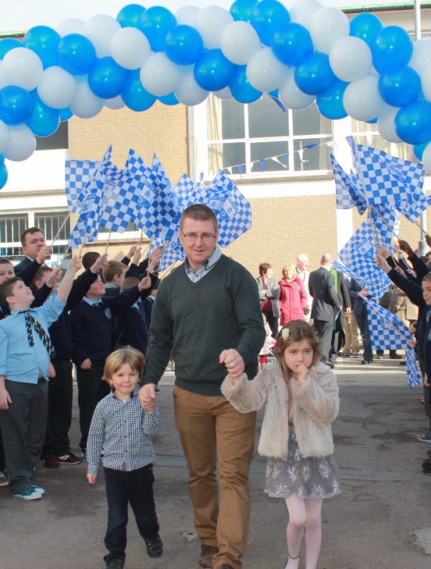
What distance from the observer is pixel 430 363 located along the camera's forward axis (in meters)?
6.36

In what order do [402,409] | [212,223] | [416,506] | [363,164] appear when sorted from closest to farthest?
[212,223] < [416,506] < [363,164] < [402,409]

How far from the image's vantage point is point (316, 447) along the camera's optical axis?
13.6ft

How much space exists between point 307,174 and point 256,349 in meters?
14.0

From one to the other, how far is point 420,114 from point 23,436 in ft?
12.7

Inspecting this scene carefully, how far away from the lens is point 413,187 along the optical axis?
23.4ft

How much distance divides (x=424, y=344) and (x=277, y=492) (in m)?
2.69

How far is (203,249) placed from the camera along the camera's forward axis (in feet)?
14.4

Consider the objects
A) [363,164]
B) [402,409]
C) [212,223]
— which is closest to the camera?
[212,223]

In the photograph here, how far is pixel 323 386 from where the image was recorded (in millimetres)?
4191

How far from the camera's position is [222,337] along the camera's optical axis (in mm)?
4352

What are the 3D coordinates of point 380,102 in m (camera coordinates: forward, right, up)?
(5.56, 1.22, 1.35)

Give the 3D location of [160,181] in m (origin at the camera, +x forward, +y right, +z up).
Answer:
(8.10, -0.59, 1.11)

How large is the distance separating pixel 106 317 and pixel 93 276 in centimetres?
84

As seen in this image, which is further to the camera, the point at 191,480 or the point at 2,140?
the point at 2,140

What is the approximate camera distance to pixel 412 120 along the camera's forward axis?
541cm

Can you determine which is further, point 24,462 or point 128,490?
point 24,462

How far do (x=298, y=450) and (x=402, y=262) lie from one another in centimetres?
446

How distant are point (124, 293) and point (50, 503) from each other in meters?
2.10

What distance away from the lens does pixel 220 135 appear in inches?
729

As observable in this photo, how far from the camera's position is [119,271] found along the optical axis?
820cm

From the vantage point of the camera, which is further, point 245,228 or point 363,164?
point 245,228

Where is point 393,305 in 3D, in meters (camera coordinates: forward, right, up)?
(13.48, 3.19, -0.37)
